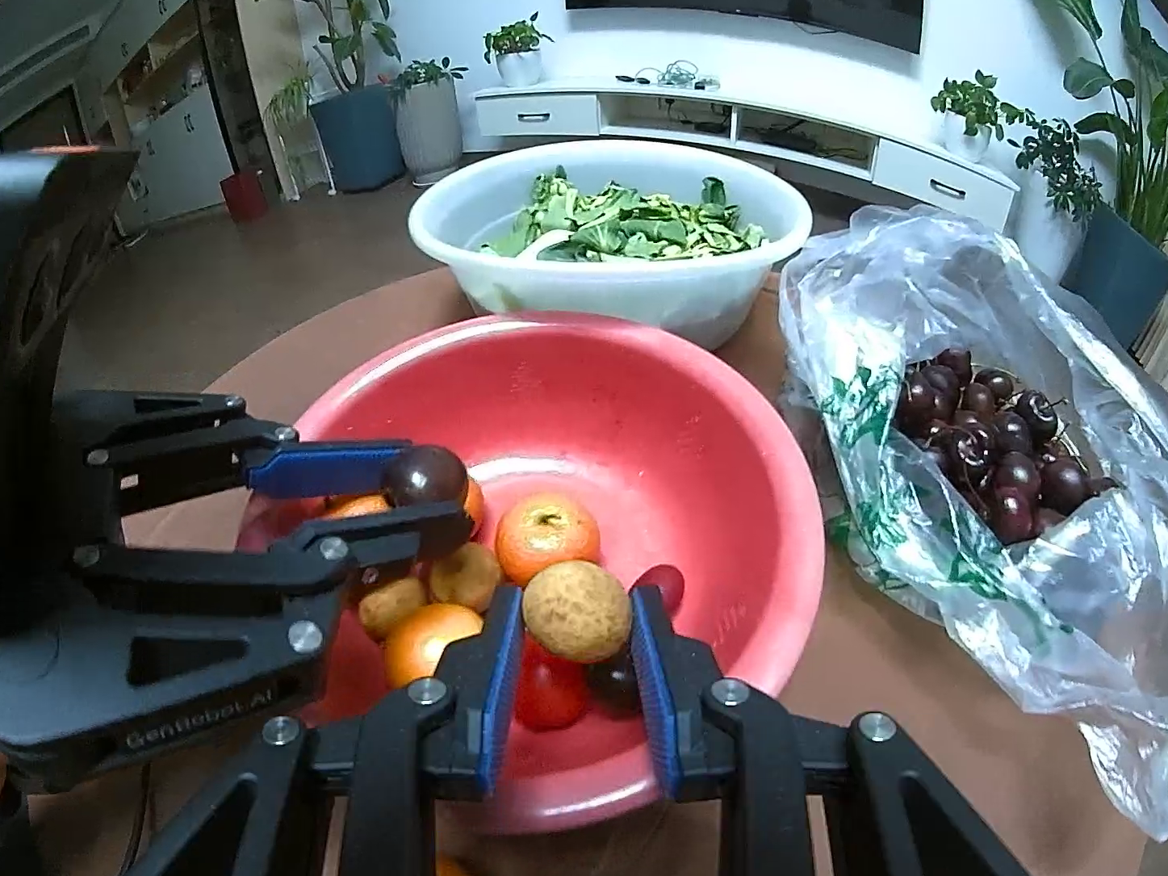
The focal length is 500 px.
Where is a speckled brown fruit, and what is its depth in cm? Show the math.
Location: (575, 604)
Edges: (576, 561), (576, 661)
Size in pixels = 661 − 561 = 100 px
Real size ≈ 2.4 cm
Depth = focal length × real size / size in pixels = 500 × 2.4 / 100 = 12.0 cm
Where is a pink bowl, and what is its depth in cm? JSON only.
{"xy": [687, 469], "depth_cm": 19.5}
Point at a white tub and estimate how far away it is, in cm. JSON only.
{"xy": [701, 301], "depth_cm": 21.4}
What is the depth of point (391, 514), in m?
0.128
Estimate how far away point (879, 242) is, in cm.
18.2
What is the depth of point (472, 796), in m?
0.064
